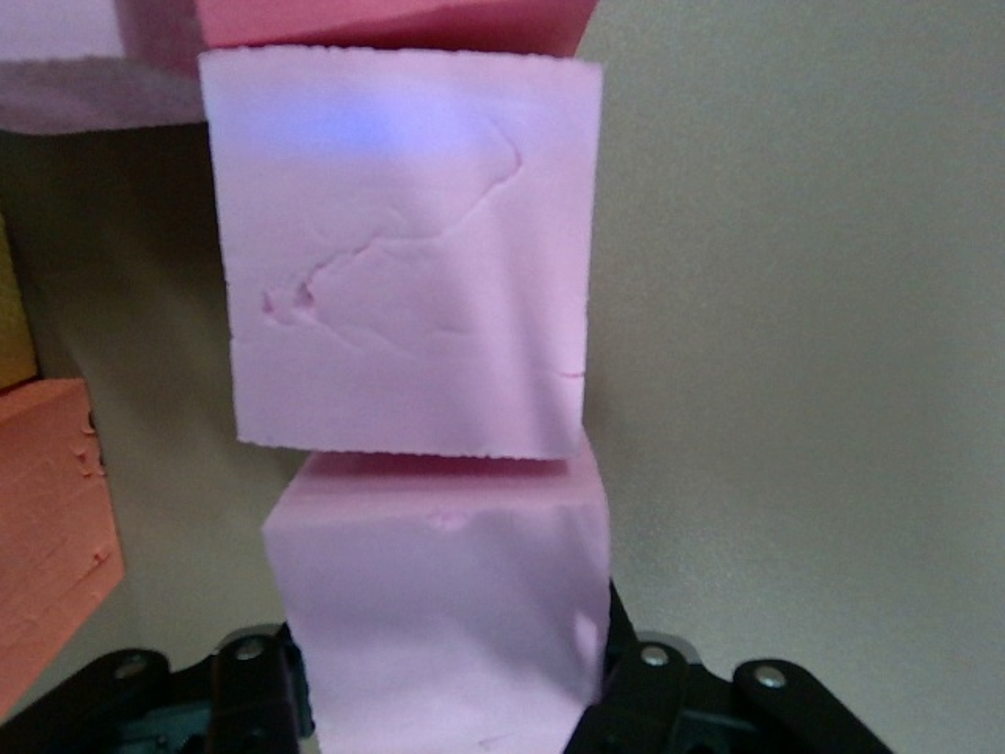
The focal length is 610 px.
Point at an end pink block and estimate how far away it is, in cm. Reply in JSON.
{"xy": [545, 27], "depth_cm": 9.5}
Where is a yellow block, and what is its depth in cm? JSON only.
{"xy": [16, 338], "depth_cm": 15.3}
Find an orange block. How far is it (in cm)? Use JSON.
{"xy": [60, 556], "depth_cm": 15.0}
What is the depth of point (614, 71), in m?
0.139
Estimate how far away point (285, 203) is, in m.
0.092
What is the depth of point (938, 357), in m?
0.156
